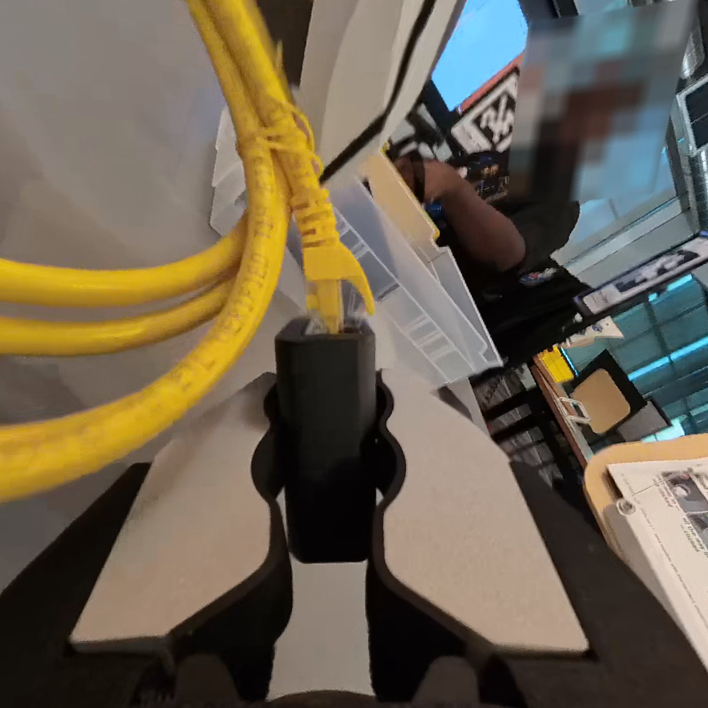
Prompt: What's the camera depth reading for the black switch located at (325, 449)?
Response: 3.9 inches.

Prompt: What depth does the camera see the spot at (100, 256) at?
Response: 9.3 inches.

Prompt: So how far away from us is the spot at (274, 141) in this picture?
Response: 3.9 inches.

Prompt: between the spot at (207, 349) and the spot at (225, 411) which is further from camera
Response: The spot at (225, 411).

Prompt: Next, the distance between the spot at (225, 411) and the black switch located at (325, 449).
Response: 1.0 inches.

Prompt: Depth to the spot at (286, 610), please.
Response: 2.8 inches.

